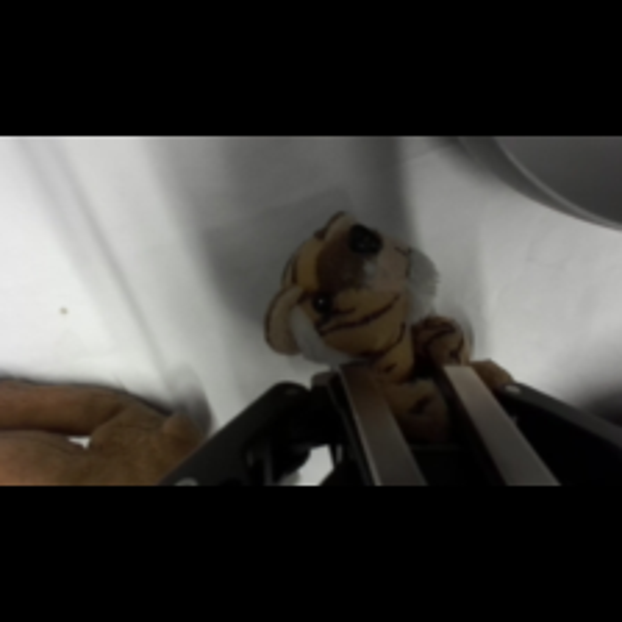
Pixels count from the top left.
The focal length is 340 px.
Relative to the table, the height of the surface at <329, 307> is 5.1 cm.
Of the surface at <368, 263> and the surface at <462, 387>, the surface at <462, 387> is higher.
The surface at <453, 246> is 0.0 cm above the table.
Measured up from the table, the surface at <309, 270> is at 4.3 cm.
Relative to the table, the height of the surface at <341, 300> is 5.2 cm.
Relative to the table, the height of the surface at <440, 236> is 0.0 cm.
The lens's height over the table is 16.4 cm.
